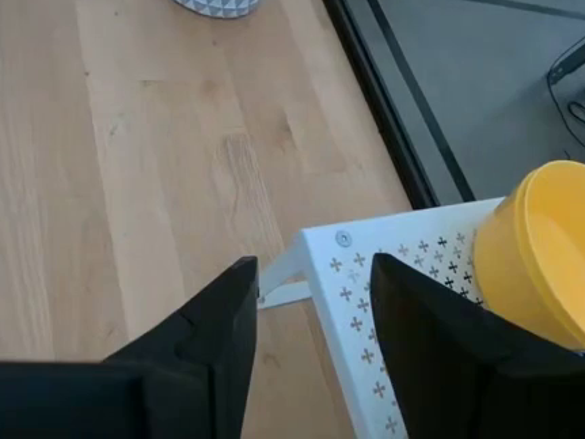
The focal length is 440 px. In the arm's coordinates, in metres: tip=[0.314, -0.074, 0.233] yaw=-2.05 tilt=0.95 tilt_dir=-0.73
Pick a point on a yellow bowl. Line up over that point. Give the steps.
Yellow bowl: at (578, 267)
Where the gripper would land: (171, 393)
Offset right in the picture ≈ 0.236 m
Offset up in the picture ≈ 0.070 m
Picture right, in the arm's axes = (cos(yaw), sin(yaw)) = (cos(-2.05), sin(-2.05)) = (-0.461, -0.887)
Picture up, in the arm's axes = (-sin(yaw), cos(yaw)) = (0.887, -0.461)
Move = offset right × picture right + offset up × picture up = 0.236 × (-0.461, -0.887) + 0.070 × (0.887, -0.461) = (-0.047, -0.242) m
Goal = tip + move = (0.314, -0.074) + (-0.047, -0.242) = (0.267, -0.316) m
Distance to move = √((-0.047)² + (-0.242)²) = 0.247 m
Lined up to begin with (within 0.02 m)? 0.247 ≥ 0.02, so no
